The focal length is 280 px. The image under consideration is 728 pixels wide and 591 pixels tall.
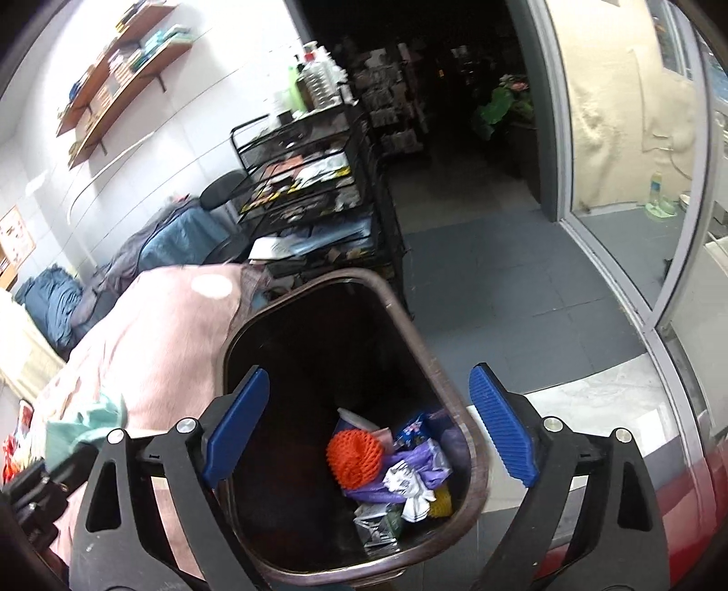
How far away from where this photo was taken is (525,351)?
0.840 m

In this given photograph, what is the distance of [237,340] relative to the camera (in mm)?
305

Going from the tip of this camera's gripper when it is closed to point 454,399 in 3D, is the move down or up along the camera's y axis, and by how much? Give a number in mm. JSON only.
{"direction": "down", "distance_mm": 37}

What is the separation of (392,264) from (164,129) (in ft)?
4.579

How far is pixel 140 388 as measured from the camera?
19.9 centimetres

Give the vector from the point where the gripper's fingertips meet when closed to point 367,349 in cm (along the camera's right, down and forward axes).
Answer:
(-0.4, 4.1, 25.6)

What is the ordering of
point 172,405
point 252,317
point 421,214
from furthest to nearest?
point 421,214 → point 252,317 → point 172,405

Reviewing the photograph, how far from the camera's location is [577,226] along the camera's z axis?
110.2cm

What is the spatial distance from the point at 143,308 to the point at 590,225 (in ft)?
5.378

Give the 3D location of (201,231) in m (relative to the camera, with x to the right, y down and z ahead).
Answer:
(-0.789, -0.294, 1.124)

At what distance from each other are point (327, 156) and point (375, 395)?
502 millimetres

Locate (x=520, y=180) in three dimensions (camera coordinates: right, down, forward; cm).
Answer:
(112.2, -84.2, 174.7)

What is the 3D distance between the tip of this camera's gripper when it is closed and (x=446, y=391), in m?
0.084

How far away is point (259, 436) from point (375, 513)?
6.64 inches

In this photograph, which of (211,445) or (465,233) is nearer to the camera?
(211,445)

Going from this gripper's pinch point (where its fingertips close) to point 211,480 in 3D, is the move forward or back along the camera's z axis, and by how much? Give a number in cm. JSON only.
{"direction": "back", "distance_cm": 7.4}

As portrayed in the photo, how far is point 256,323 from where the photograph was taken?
322 mm

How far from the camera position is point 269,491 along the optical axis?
224 millimetres

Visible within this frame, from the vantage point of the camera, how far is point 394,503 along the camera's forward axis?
0.964 ft

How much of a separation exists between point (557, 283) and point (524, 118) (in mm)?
1252

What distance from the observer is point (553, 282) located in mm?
997

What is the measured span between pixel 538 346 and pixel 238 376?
921 millimetres

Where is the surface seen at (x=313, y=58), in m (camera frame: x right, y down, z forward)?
(-0.150, -0.628, 0.541)

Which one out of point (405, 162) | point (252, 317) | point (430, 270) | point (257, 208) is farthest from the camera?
point (405, 162)

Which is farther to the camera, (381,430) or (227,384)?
(381,430)

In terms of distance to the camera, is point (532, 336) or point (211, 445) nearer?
point (211, 445)

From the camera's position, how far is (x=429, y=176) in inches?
87.74
